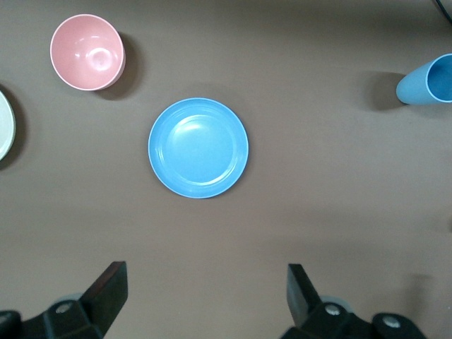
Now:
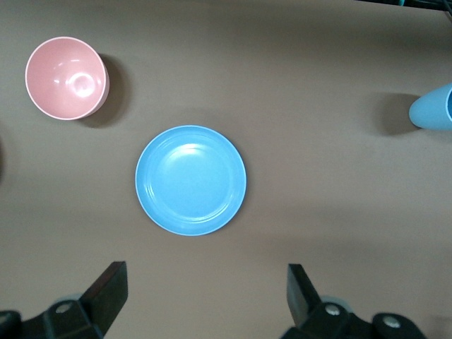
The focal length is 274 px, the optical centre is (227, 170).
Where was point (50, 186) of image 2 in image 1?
[69, 152]
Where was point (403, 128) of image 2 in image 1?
[391, 104]
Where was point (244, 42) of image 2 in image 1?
[248, 23]
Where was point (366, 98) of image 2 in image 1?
[357, 76]
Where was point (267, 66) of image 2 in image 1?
[269, 45]
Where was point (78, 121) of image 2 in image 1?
[95, 93]
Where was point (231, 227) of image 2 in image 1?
[233, 192]
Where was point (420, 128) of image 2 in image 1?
[406, 104]
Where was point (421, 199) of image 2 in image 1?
[405, 169]
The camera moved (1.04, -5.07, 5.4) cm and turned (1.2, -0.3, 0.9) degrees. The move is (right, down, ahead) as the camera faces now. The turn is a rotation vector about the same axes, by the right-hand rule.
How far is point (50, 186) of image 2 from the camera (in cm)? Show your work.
In image 1: (69, 152)
Lens distortion: small
With the camera's turn undone = (69, 152) rotated by (-1.2, 0.3, -0.9) degrees = (71, 160)
Parallax in y = 160 − 186 = -26 px
Pixels from centre = 160 − 170 = -10 px
Depth = (focal length × move down − pixels from centre × move ahead) ÷ parallax = (274 × (-5.07) − (-10) × 5.4) ÷ (-26) = (-1389.18 − (-54)) ÷ (-26) = -1335.18 ÷ (-26) = 51.4 cm
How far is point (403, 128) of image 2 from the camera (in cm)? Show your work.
In image 1: (391, 104)
Lens distortion: small
With the camera's turn undone = (391, 104) rotated by (-1.2, 0.3, -0.9) degrees = (391, 107)
Parallax in y = 107 − 128 = -21 px
Pixels from centre = 107 − 170 = -63 px
Depth = (focal length × move down − pixels from centre × move ahead) ÷ parallax = (274 × (-5.07) − (-63) × 5.4) ÷ (-21) = (-1389.18 − (-340.2)) ÷ (-21) = -1048.98 ÷ (-21) = 50.0 cm
